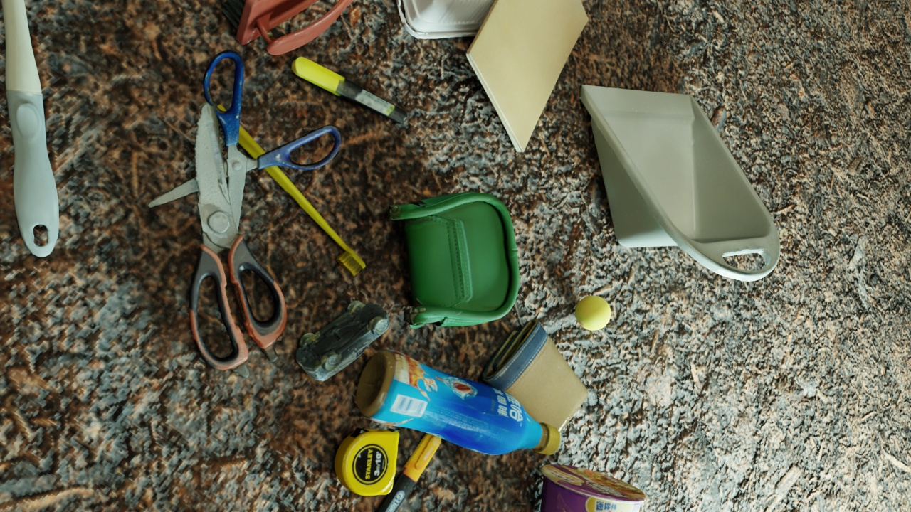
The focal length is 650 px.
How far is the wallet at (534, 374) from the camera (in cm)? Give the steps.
Edge pixels: (502, 343), (581, 405)
Physical size parallel to the image plane: about 10.8 cm
Apparent size = sqrt((581 - 502)^2 + (405 - 343)^2) = 100 px
Distance = focal length * physical size / apparent size = 650 * 10.8 / 100 = 70.2 cm
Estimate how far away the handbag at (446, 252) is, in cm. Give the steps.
Edge pixels: (455, 193), (455, 326)
Physical size parallel to the image plane: about 13.0 cm
Apparent size = 326 - 193 = 133 px
Distance = focal length * physical size / apparent size = 650 * 13.0 / 133 = 63.5 cm
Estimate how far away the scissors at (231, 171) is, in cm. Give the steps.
Edge pixels: (244, 79), (149, 205)
Physical size parallel to the image plane: about 13.3 cm
Apparent size = sqrt((244 - 149)^2 + (205 - 79)^2) = 158 px
Distance = focal length * physical size / apparent size = 650 * 13.3 / 158 = 54.7 cm
